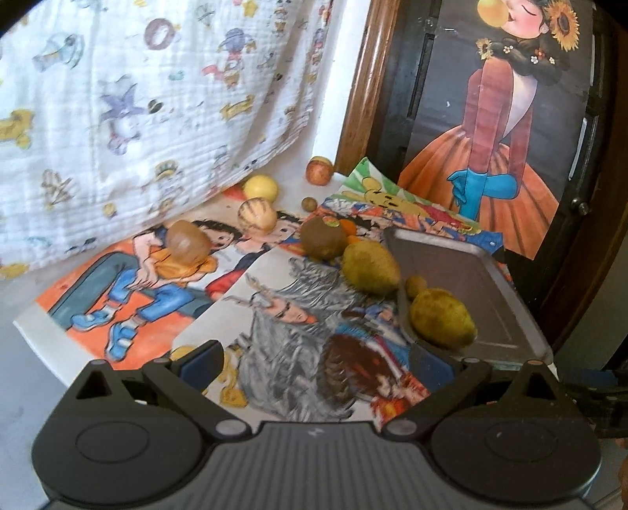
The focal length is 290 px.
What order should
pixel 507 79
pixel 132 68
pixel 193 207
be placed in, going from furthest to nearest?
pixel 507 79 → pixel 193 207 → pixel 132 68

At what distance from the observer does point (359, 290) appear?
1.045ft

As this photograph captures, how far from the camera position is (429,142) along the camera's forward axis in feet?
2.726

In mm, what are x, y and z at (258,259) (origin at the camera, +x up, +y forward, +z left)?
(14, 316, 63)

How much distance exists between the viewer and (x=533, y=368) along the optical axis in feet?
0.237

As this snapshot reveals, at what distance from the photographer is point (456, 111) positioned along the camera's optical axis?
0.750 meters

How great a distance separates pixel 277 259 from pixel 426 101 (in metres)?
0.798

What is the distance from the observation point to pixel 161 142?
0.811 feet

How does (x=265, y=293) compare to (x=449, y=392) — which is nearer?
(x=449, y=392)

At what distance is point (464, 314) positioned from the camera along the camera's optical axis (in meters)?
0.239

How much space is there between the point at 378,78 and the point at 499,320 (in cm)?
63.4

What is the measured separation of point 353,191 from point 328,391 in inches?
22.45

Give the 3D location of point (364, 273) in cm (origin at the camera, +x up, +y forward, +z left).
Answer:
(-0.1, 30.4, -5.1)

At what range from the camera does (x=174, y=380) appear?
78 mm

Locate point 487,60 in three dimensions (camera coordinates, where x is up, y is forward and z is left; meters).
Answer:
(0.680, 0.623, -0.550)

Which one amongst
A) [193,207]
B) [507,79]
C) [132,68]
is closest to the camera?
[132,68]

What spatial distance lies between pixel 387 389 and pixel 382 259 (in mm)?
144

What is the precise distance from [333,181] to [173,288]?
570 mm

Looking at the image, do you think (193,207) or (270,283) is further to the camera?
(193,207)

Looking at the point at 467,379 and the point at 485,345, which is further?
the point at 485,345

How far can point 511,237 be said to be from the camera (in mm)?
867

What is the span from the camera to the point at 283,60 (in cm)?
41.3

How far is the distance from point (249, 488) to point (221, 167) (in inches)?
15.55
